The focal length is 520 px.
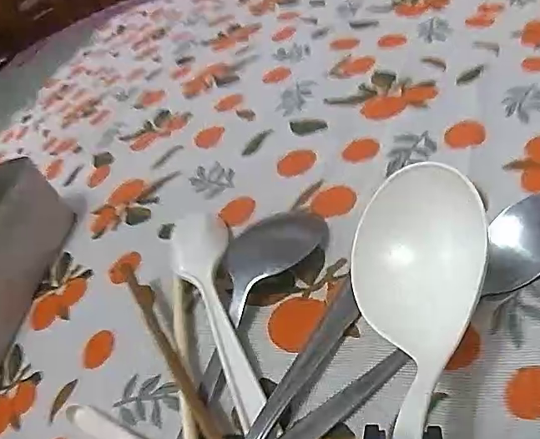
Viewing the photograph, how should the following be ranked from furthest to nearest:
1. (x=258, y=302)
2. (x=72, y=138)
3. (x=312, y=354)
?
1. (x=72, y=138)
2. (x=258, y=302)
3. (x=312, y=354)

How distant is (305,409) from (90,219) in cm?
21.2

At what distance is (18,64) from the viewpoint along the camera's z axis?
1544 mm

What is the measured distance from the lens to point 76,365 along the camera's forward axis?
236mm

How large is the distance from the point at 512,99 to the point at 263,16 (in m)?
0.287

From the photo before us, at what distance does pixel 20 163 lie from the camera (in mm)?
314

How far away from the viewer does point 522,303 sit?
16.3cm

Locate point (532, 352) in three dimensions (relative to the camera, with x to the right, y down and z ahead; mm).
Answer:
(85, 43, 149)

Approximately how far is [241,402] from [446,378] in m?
0.074

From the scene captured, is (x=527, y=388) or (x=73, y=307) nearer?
(x=527, y=388)

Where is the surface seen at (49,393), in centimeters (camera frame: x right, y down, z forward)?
(-11.5, 7.9, 23.2)

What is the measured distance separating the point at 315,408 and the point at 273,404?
15 millimetres

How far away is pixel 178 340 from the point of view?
0.214m

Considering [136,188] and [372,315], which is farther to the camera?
[136,188]

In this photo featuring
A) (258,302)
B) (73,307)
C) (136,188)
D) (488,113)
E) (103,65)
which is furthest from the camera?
(103,65)

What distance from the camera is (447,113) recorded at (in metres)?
0.256

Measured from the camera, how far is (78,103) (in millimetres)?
508

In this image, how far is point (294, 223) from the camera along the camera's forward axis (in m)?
0.234

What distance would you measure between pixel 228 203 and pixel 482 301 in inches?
5.69

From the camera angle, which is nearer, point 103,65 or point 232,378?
point 232,378

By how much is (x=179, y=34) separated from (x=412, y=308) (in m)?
0.466

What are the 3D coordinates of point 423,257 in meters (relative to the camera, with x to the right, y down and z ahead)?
(0.047, 0.011, 0.153)

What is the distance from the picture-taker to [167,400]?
7.80 inches
